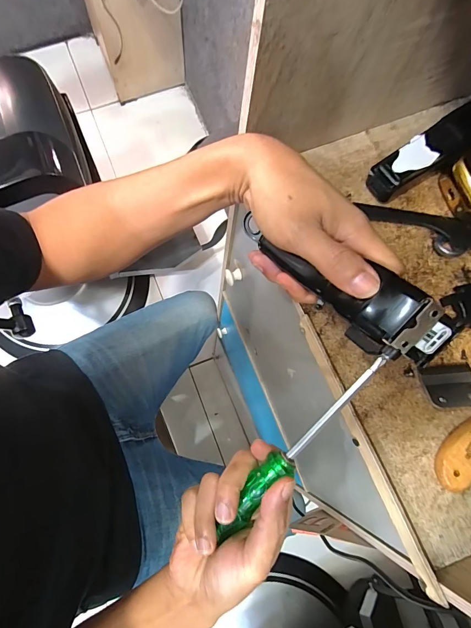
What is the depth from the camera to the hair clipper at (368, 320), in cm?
24.5
